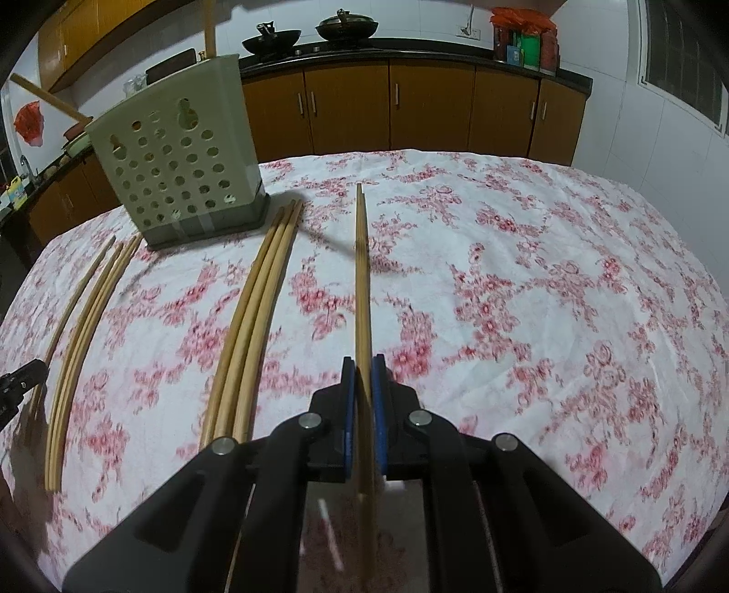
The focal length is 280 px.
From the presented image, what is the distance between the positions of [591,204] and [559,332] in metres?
0.244

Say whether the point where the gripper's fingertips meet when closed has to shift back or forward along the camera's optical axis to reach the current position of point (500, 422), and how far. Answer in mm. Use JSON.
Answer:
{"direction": "back", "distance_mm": 19}

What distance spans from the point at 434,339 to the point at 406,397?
0.190 feet

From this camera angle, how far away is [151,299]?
172 mm

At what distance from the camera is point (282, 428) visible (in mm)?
73

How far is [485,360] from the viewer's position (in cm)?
13.2

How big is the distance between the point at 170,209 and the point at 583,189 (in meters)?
0.481

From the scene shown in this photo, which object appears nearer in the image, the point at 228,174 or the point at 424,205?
the point at 228,174

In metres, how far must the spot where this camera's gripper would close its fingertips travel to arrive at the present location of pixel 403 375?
0.018

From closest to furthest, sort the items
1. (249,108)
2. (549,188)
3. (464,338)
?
1. (464,338)
2. (549,188)
3. (249,108)

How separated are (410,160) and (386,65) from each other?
1.079 metres

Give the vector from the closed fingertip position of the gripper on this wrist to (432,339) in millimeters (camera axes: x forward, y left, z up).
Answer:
(14, -35, 15)

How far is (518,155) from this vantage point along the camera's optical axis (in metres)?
1.258

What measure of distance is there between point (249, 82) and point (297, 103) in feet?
0.863

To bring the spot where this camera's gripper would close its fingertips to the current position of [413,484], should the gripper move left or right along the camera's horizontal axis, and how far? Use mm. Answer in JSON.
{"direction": "right", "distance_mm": 20}

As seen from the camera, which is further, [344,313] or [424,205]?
[424,205]

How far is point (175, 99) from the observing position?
0.391ft

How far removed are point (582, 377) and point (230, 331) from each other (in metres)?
0.203

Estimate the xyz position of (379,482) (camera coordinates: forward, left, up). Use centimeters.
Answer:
(9.8, -0.7, -7.7)

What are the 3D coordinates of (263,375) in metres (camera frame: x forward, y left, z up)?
(0.133, 0.051, -0.040)

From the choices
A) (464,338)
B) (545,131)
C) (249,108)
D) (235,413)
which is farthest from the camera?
(545,131)

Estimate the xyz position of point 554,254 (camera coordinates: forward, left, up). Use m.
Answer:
(0.185, -0.154, 0.034)

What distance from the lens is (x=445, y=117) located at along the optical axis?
1.125m

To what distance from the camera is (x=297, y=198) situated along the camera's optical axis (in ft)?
0.803

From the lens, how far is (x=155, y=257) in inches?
8.15

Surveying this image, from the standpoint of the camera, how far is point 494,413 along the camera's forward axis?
0.371 ft

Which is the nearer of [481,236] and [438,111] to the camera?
[481,236]
